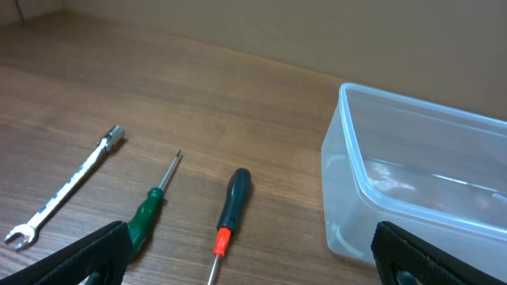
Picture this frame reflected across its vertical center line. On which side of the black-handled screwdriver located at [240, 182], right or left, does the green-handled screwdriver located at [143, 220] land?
right
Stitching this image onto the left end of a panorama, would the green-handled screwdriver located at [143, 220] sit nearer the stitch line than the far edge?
no
